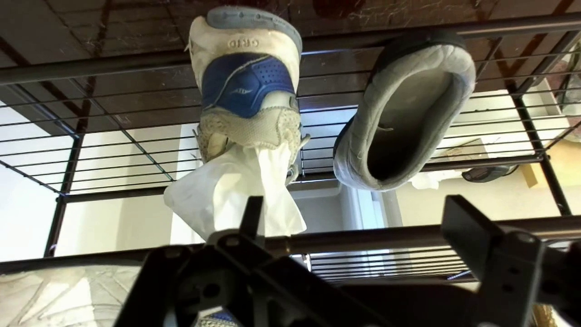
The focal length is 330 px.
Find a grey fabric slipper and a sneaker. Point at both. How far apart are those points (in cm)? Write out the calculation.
Grey fabric slipper: pixel (420, 84), depth ≈ 28.9 cm
Sneaker: pixel (245, 47), depth ≈ 22.2 cm
Gap in the image plane ≈ 14.3 cm
Depth gap = 28.9 - 22.2 = 6.7 cm
Total distance = √(gap in the image plane² + depth gap²) = √(14.3² + 6.7²) = 15.8 cm
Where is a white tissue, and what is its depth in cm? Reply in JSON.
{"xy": [206, 196], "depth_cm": 25.1}
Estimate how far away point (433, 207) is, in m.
1.221
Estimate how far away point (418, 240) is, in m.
0.215
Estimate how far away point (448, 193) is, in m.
1.194
